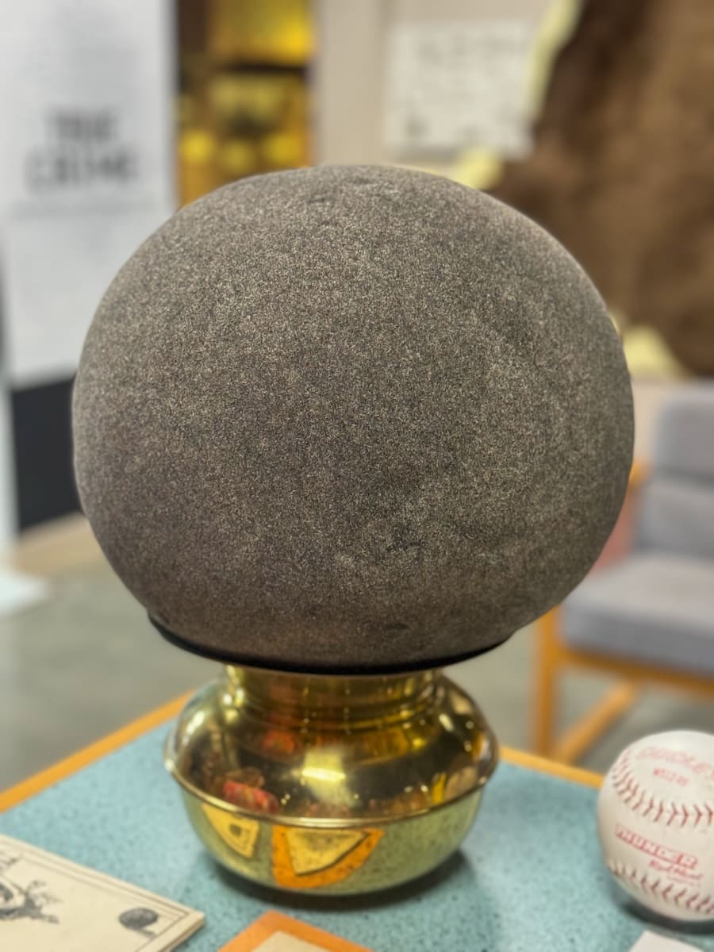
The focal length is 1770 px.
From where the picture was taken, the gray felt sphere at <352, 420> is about 100.3 centimeters away.
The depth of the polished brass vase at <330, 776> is 108.7 centimeters.
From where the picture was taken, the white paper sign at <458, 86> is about 307.3 centimeters away.
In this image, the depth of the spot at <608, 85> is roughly 278.0 centimeters.
